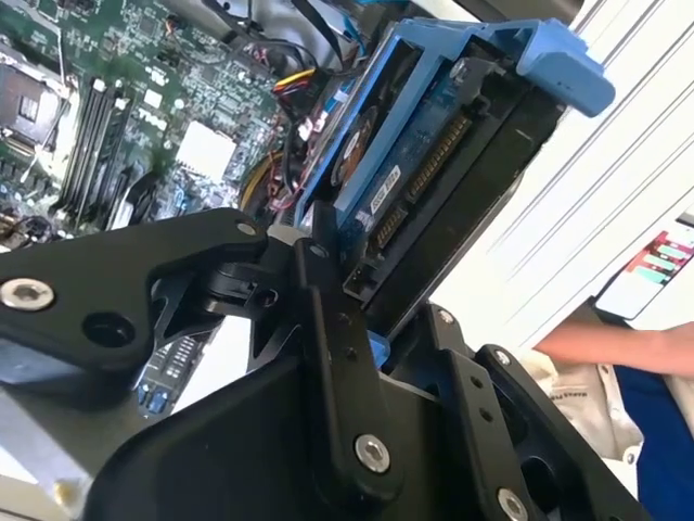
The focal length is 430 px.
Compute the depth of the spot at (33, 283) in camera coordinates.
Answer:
2.5 inches
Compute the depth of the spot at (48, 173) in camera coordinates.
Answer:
16.4 inches
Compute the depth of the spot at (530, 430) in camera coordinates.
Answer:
3.8 inches
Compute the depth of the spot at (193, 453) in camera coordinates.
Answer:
2.3 inches
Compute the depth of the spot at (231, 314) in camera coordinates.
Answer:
4.1 inches
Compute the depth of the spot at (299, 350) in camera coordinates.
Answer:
3.4 inches
